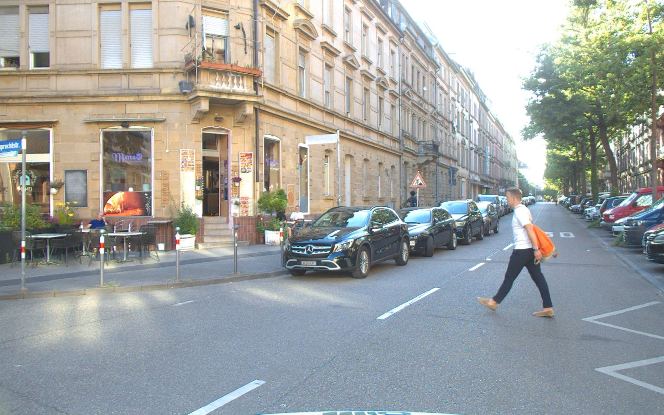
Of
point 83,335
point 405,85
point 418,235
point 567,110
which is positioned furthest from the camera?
point 405,85

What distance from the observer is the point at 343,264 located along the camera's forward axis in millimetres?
11637

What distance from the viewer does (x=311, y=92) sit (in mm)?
24054

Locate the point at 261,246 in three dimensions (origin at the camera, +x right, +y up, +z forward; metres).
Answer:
(-2.57, -1.35, 18.91)

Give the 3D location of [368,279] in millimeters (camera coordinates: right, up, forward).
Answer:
(657, -1506, 11706)

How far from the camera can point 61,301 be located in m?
9.75

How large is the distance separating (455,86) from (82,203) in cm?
4835

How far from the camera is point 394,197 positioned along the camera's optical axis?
123 ft

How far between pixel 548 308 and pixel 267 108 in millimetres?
14214

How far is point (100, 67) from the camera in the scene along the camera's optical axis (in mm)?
18194

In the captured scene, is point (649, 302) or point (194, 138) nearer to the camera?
point (649, 302)

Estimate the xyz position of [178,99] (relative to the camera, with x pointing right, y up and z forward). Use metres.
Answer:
(-5.07, 3.20, 17.83)

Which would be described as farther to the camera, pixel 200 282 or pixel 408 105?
pixel 408 105

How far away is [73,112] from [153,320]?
1271 cm

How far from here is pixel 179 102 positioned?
706 inches

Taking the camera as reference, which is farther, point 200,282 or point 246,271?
point 246,271

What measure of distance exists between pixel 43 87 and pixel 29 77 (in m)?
0.52

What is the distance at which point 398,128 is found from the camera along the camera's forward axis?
125 feet

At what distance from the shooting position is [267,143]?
24402mm

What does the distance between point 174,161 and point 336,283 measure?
8.99m

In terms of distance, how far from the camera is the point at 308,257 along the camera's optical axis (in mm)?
11560

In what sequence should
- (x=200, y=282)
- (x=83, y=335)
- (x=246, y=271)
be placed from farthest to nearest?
(x=246, y=271), (x=200, y=282), (x=83, y=335)

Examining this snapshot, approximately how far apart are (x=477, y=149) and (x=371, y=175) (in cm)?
4795
